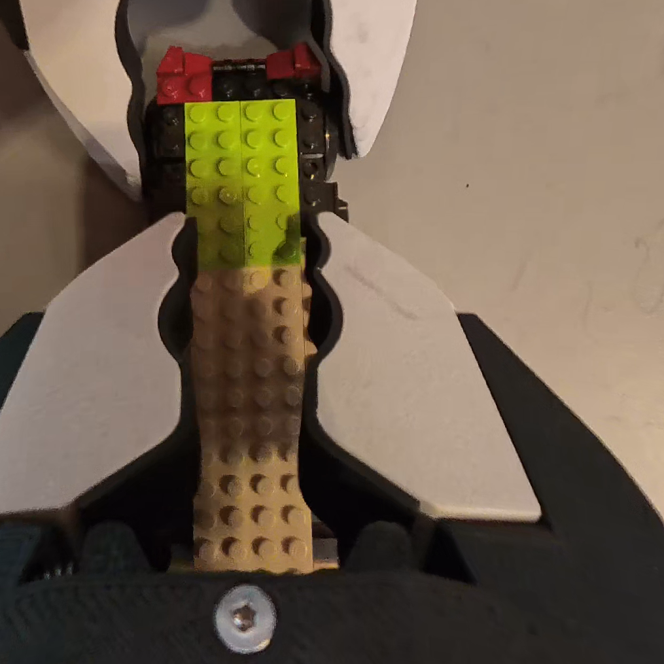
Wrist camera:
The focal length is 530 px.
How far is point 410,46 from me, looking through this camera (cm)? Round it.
17 cm
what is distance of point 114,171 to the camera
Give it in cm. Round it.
14 cm
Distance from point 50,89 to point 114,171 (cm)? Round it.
3 cm
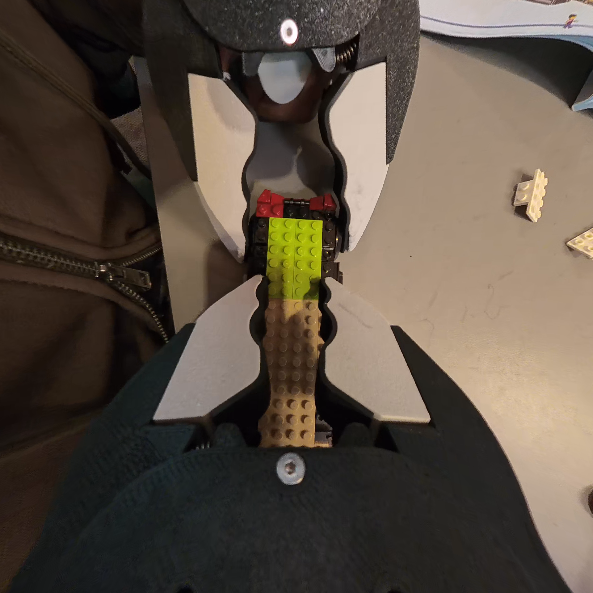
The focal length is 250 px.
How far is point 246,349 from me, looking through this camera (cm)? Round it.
8 cm
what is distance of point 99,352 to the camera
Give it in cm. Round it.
13 cm
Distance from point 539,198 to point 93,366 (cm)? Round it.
29 cm
